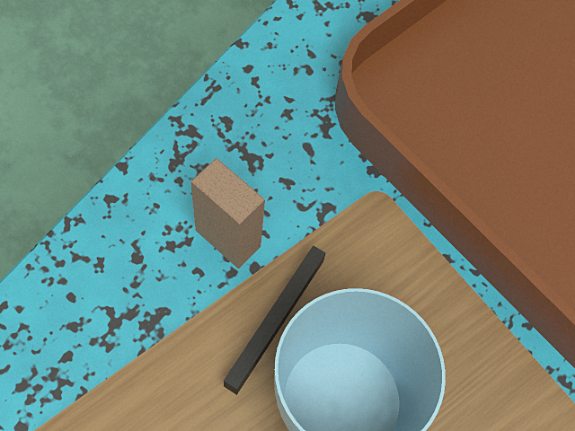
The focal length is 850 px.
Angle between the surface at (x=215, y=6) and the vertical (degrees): 90
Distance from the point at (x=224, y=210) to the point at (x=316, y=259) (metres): 0.08
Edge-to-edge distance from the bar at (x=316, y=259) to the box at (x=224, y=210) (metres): 0.03
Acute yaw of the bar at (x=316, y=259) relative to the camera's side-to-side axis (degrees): 58
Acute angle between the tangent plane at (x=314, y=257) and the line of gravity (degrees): 89
